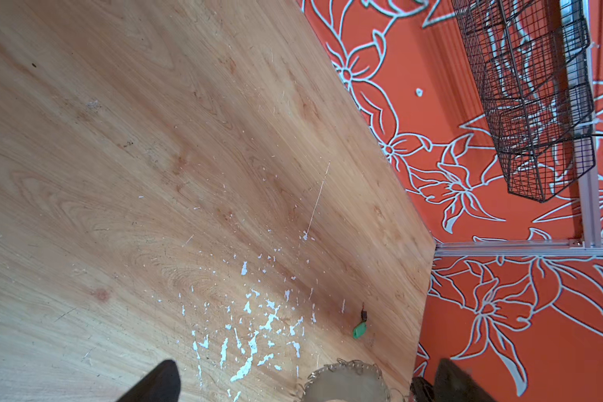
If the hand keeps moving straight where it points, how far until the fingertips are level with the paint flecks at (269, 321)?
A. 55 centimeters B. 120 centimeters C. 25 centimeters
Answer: C. 25 centimeters
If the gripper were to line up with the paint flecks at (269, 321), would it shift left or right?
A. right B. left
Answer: B. left
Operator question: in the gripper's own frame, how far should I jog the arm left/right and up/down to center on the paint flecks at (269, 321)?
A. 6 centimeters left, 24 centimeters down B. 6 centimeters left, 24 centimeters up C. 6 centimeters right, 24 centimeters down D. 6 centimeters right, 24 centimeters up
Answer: A. 6 centimeters left, 24 centimeters down
